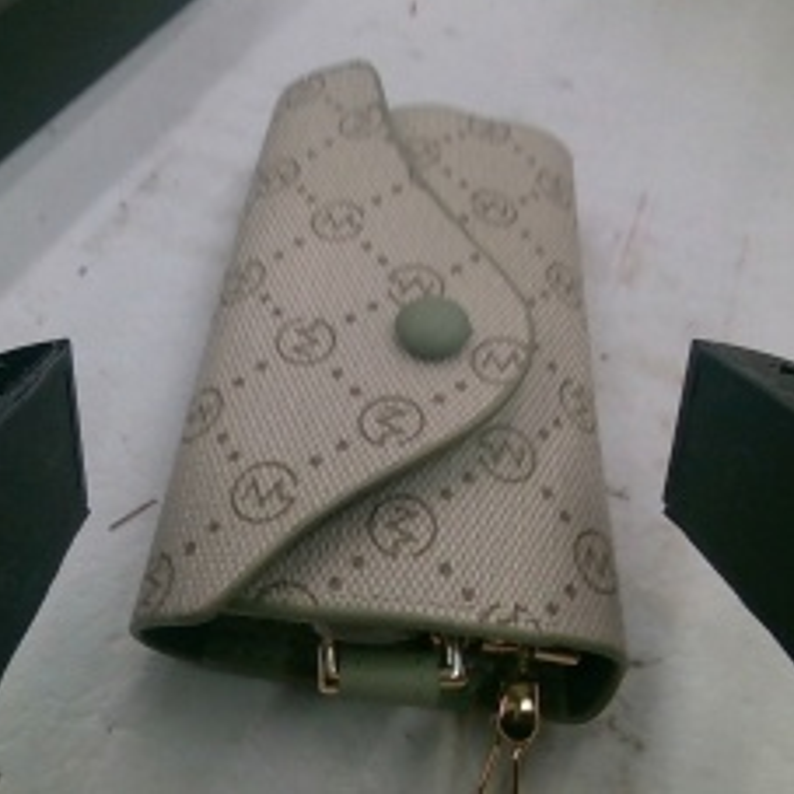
> Claim one says the round grey-green snap is the smaller object; claim two says the beige quilted pouch is the smaller object. Which is right, claim one or claim two?
Claim one.
> Suppose the picture is drawn on a screen starting at its top row. Which shows up first, the round grey-green snap or the beige quilted pouch?
The round grey-green snap.
> Suppose the picture is drawn on a screen starting at its top row. Which shows up first, the beige quilted pouch or the round grey-green snap?
The round grey-green snap.
